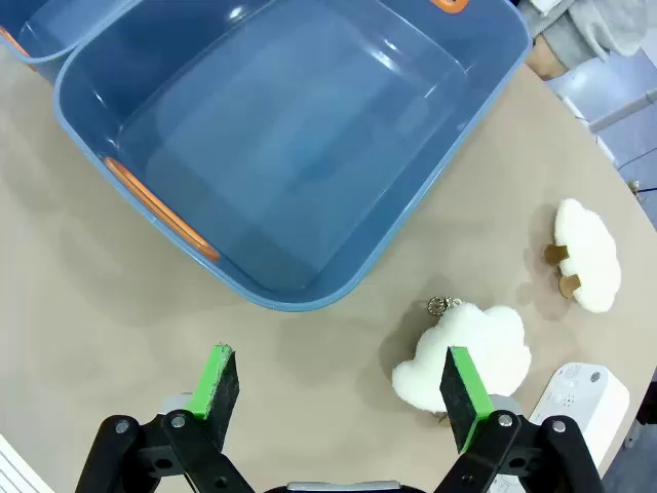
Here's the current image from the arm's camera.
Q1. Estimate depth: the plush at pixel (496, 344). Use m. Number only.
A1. 0.227

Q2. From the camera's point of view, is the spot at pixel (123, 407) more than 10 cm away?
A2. yep

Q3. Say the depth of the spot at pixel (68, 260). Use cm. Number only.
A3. 22.5

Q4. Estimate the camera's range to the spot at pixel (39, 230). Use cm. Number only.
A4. 22.3

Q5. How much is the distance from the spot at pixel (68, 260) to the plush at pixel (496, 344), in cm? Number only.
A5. 30.7

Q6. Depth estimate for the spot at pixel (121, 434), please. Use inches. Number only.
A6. 3.3

